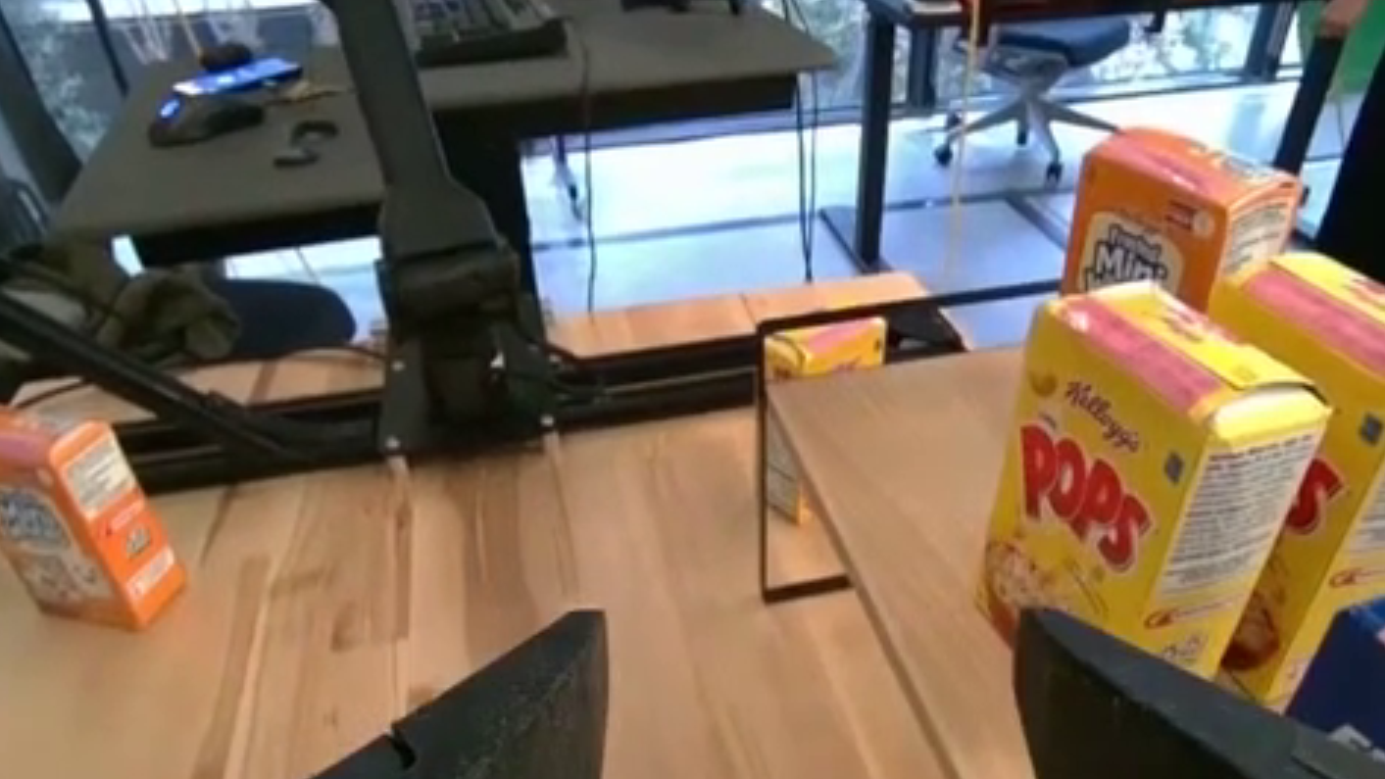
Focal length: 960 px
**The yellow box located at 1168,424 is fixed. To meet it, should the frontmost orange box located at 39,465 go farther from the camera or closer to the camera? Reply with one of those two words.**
closer

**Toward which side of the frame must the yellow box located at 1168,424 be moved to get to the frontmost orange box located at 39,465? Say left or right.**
left

